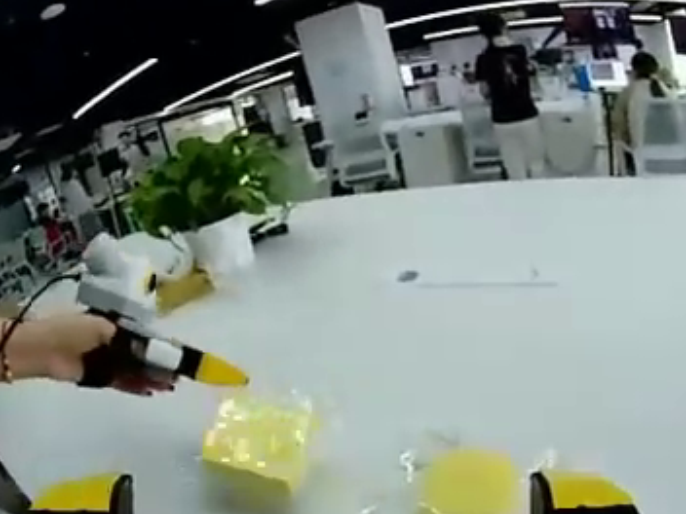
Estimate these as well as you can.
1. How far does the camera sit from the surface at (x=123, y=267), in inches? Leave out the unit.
13.8
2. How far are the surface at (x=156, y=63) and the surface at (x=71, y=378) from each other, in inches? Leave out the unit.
224.8
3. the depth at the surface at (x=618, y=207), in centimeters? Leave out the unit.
75.0
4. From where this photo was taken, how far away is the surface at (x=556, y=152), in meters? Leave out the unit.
2.747
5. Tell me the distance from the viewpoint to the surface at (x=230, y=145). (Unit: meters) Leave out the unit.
0.866
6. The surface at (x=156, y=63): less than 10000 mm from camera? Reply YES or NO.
YES.
